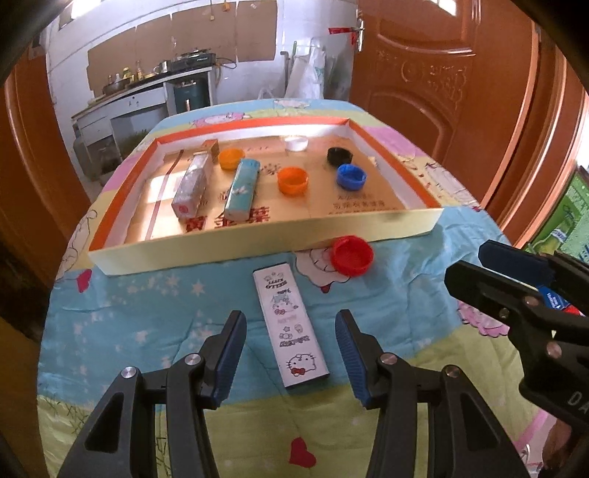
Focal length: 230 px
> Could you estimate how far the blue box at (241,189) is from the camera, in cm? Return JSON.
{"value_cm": 19.2}
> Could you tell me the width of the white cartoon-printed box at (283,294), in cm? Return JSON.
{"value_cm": 2.5}
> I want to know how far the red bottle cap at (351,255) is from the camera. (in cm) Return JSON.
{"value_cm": 16.3}
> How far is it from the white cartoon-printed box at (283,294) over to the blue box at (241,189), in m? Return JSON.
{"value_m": 0.108}
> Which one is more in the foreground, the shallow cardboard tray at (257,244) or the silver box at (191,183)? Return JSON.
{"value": "shallow cardboard tray"}
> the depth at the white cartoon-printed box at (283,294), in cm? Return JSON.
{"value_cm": 13.7}
